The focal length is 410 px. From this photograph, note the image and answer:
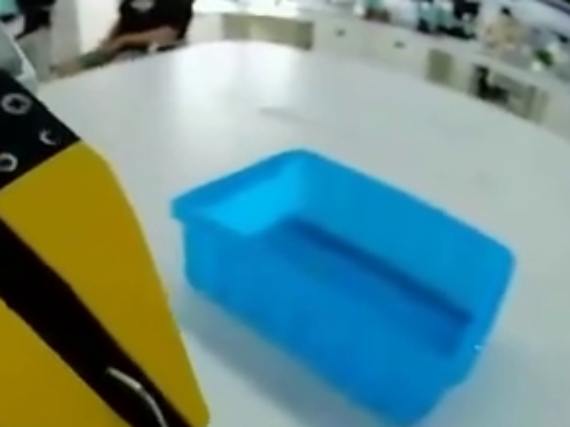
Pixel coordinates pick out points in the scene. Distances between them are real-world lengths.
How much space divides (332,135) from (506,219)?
22.2 centimetres

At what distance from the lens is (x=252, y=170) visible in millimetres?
266

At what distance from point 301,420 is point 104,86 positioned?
644 mm

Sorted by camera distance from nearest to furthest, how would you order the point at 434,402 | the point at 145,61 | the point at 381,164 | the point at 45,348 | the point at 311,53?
1. the point at 45,348
2. the point at 434,402
3. the point at 381,164
4. the point at 145,61
5. the point at 311,53

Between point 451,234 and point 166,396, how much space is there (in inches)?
8.89

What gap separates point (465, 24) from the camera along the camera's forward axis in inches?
166.54

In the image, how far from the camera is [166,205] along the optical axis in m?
0.316

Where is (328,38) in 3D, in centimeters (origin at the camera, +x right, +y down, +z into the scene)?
(31.5, -111.9, 246.5)

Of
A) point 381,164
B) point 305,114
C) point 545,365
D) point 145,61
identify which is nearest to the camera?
point 545,365

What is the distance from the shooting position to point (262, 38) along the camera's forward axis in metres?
2.953

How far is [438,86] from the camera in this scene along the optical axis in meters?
0.924

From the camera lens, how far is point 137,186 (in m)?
0.339

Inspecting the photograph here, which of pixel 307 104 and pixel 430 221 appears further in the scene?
pixel 307 104

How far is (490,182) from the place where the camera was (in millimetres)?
459

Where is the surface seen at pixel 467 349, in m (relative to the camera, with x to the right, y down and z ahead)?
(0.079, 0.052, 0.156)

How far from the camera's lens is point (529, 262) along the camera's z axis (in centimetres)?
32.4

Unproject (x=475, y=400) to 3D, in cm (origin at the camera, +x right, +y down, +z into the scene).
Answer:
(10.9, 9.4, 19.4)

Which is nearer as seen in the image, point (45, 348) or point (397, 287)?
point (45, 348)

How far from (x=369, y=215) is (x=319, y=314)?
0.110m

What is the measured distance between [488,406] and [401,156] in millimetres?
324

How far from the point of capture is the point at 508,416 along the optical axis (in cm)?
18.6

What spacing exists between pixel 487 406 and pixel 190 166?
31.2 cm

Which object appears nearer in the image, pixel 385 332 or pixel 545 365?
pixel 385 332
